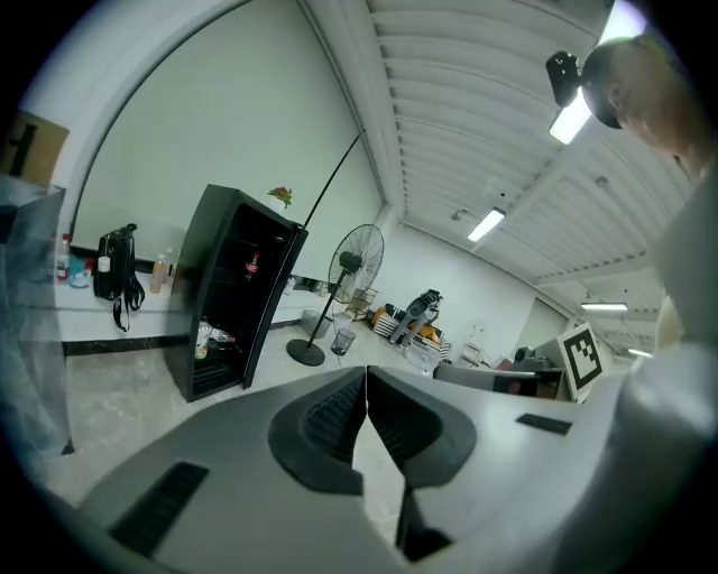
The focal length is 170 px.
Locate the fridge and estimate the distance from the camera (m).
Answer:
(230, 286), 0.885 m

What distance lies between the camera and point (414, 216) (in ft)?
13.367

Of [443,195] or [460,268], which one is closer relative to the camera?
[443,195]

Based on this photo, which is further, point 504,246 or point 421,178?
point 504,246

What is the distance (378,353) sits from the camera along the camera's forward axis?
2.597 metres

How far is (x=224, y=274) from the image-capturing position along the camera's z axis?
82.0 centimetres

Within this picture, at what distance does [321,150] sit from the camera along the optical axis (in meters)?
1.407

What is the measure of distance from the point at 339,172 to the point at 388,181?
127.7 centimetres

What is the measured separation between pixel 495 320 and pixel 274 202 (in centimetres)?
468.2

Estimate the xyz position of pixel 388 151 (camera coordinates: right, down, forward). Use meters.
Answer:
(0.393, -1.970, 2.086)

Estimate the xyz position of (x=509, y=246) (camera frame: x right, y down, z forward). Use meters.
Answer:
(3.085, -0.830, 2.819)

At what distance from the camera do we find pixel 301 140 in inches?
45.54

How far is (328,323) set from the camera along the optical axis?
2.169 meters

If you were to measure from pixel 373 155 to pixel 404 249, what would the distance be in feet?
7.917

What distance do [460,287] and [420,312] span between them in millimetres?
1343

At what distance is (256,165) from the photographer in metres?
0.968

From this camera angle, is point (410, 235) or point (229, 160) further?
point (410, 235)

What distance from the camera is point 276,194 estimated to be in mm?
712
